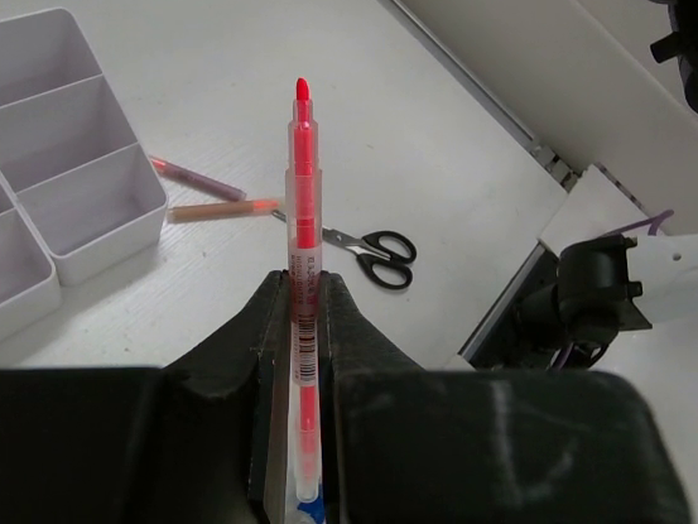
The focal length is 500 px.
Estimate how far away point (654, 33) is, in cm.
56.7
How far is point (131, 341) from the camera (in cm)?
39.8
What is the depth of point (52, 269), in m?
0.333
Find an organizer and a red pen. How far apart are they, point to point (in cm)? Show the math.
Organizer: at (42, 192), depth ≈ 34.0 cm
Red pen: at (303, 176), depth ≈ 13.0 cm
Offset across the image ≈ 19.2 cm
Depth offset = 34.0 - 13.0 = 21.0 cm
Total distance = √(offset across the image² + depth offset²) = √(19.2² + 21.0²) = 28.5 cm
